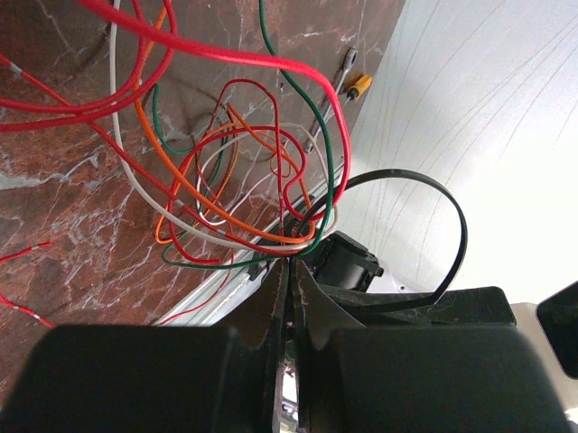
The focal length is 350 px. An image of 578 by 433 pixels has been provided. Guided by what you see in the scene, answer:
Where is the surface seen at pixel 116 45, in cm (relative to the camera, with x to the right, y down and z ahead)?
(-6.8, -6.7, 13.6)

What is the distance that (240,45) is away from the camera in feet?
0.698

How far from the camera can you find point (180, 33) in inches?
6.42

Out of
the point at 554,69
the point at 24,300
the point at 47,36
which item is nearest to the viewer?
the point at 47,36

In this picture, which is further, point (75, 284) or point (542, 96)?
point (542, 96)

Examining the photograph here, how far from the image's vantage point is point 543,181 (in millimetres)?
631

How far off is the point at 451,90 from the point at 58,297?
657 millimetres

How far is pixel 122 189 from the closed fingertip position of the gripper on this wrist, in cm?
9.1

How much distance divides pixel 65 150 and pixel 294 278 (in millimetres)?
104

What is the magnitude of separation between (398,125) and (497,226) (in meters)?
0.285

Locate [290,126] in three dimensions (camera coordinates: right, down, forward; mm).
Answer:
(0, -93, 362)

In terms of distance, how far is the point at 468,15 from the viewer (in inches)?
22.42

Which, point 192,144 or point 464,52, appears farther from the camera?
point 464,52

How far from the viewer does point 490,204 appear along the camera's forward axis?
27.04 inches

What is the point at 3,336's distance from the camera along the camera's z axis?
0.155 m

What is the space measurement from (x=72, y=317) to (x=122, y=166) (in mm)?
90

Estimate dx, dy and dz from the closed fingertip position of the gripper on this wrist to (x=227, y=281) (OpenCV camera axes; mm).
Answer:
(-67, 57, 262)

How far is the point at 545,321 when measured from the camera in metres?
0.186

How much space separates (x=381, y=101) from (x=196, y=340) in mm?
700

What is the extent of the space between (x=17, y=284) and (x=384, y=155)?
666 mm

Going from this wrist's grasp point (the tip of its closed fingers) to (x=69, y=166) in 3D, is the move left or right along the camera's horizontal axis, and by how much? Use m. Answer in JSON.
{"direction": "left", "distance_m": 0.084}

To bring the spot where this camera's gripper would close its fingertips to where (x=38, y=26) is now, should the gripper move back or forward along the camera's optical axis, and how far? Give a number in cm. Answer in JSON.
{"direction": "back", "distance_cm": 4.1}

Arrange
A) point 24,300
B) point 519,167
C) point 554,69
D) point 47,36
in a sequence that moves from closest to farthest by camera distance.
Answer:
1. point 47,36
2. point 24,300
3. point 554,69
4. point 519,167

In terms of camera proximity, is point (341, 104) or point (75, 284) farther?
point (341, 104)

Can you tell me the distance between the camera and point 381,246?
826 mm

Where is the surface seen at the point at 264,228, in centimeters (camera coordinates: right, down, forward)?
(-3.4, 1.4, 45.7)

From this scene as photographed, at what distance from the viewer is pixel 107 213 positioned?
0.178m
